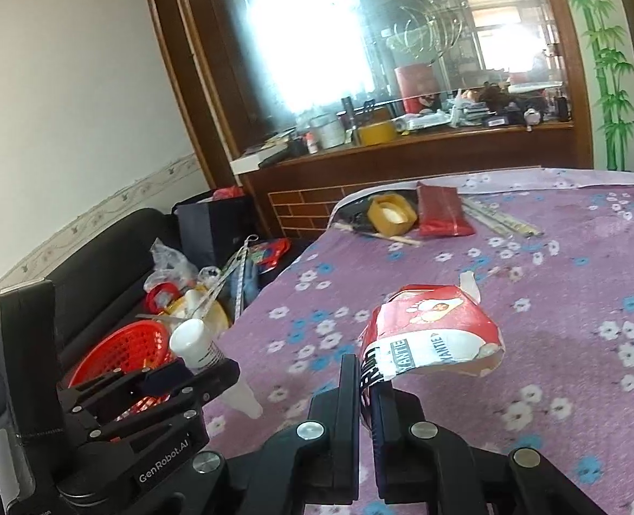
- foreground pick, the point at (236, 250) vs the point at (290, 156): The point at (290, 156).
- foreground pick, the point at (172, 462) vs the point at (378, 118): The point at (172, 462).
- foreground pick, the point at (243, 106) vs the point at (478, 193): The point at (478, 193).
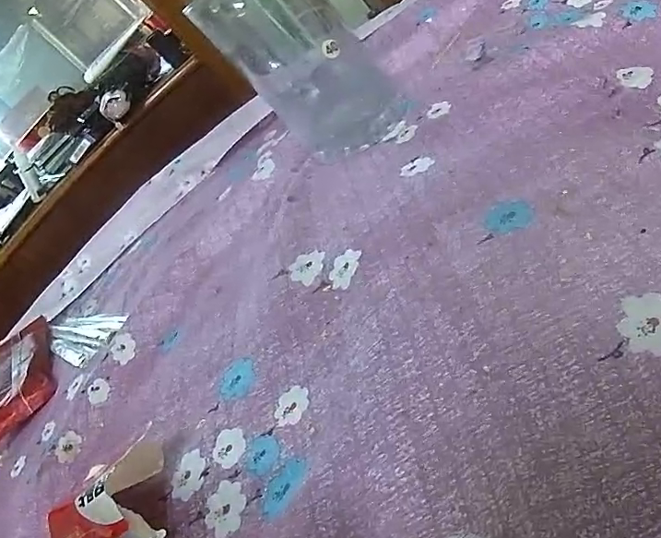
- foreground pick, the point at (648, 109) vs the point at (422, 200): The point at (648, 109).
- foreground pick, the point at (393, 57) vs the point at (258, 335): The point at (258, 335).
